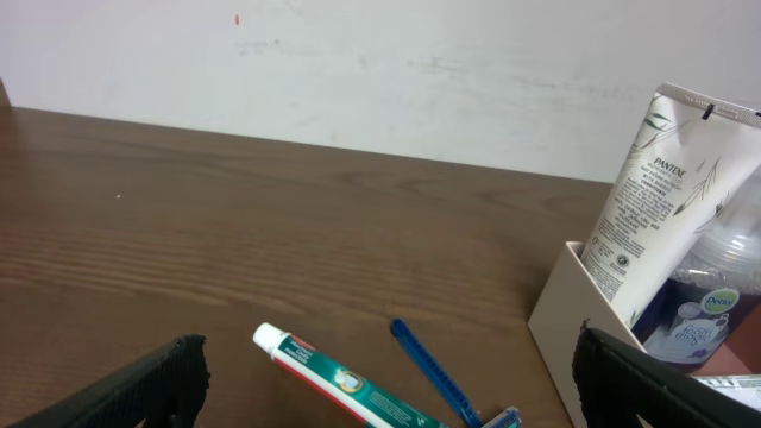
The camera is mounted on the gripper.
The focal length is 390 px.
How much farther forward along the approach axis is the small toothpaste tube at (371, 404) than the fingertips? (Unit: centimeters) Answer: 9.7
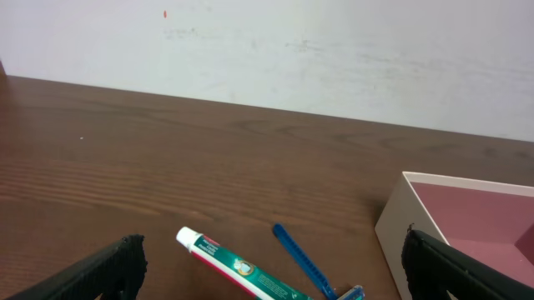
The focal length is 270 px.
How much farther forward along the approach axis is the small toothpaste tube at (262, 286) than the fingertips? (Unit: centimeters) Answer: 9.4
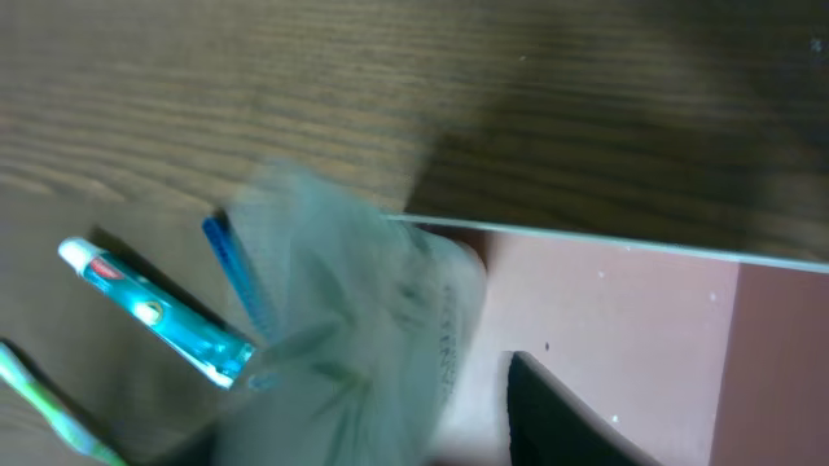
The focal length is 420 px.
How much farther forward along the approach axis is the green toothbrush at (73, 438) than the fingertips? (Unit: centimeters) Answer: 13.4
